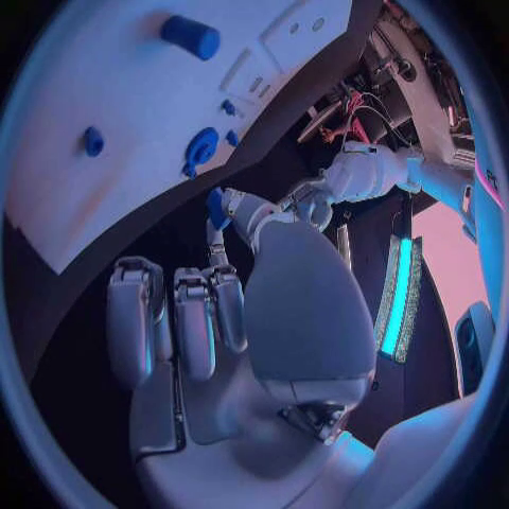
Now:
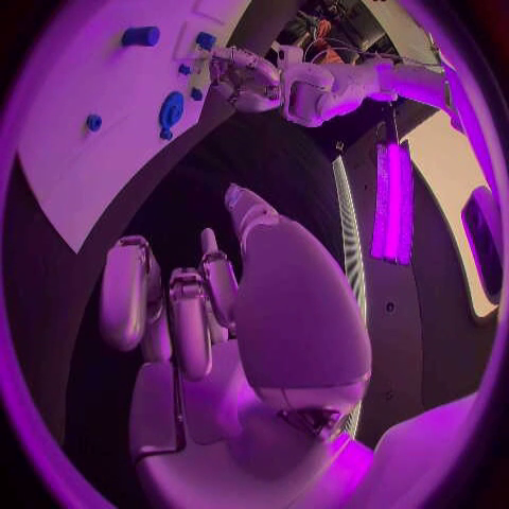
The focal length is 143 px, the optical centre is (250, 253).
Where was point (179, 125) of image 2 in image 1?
[205, 166]
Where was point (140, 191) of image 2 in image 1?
[147, 219]
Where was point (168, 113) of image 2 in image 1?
[197, 150]
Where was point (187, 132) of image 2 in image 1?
[209, 172]
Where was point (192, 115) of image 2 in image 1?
[221, 158]
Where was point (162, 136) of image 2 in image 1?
[185, 171]
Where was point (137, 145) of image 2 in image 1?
[154, 175]
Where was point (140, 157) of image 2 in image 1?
[155, 187]
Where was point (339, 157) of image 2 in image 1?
[345, 226]
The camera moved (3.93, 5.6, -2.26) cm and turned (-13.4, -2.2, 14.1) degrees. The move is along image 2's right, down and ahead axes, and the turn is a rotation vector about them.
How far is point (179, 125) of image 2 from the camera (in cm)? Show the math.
In image 1: (205, 166)
Lens distortion: too large to triangulate
Estimated depth ≈ 26.2 cm
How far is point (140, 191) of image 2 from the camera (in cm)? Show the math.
In image 1: (147, 219)
Lens distortion: too large to triangulate
Estimated depth ≈ 26.7 cm
